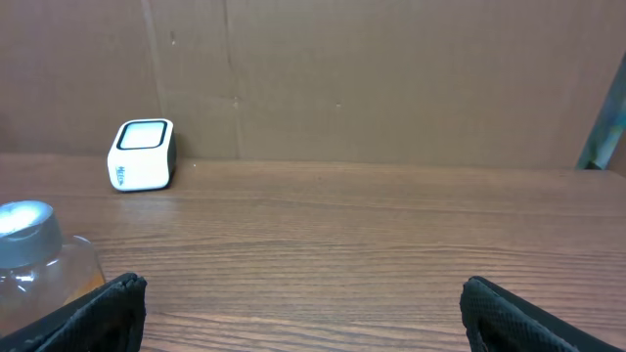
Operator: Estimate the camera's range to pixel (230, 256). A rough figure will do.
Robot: 15in
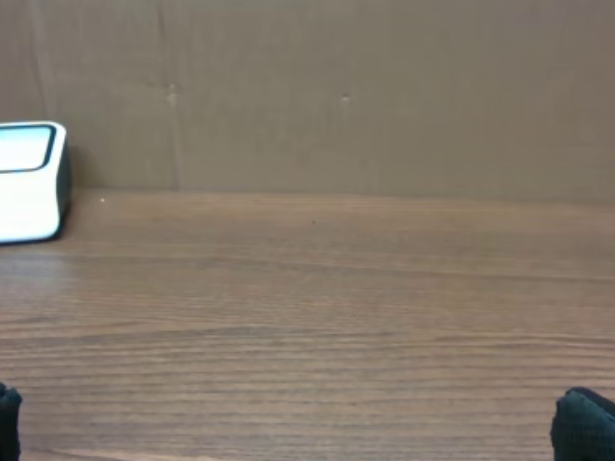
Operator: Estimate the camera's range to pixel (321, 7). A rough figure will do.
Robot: 21in
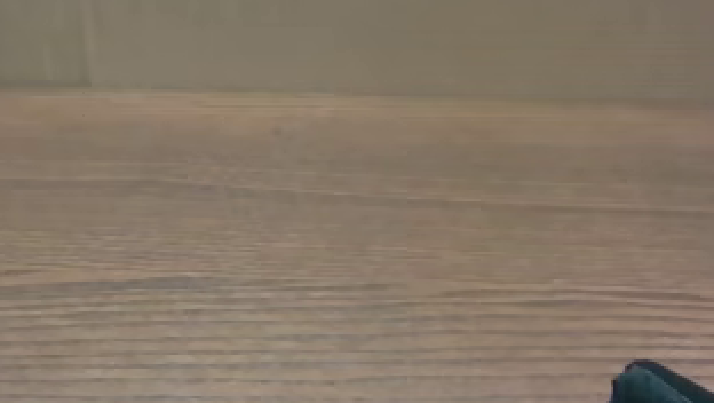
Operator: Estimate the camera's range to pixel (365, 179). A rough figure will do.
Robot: 20in
